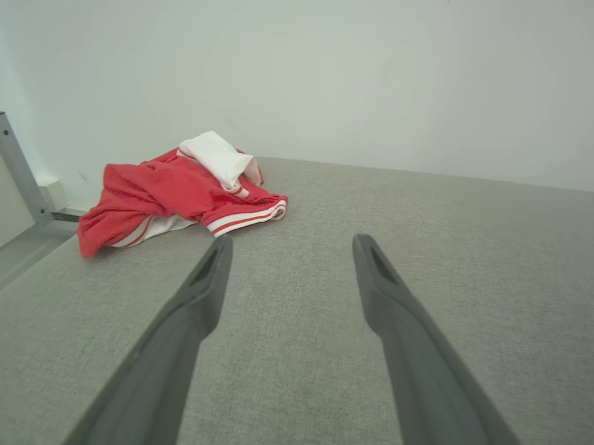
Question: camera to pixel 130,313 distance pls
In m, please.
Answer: 0.232 m

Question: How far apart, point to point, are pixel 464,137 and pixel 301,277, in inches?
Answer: 20.2 in

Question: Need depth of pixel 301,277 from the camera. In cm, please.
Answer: 26.0 cm

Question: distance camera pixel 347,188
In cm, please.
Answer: 40.2 cm

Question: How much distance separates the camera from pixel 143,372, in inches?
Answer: 2.3 in

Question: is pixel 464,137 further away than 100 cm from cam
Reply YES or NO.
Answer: NO

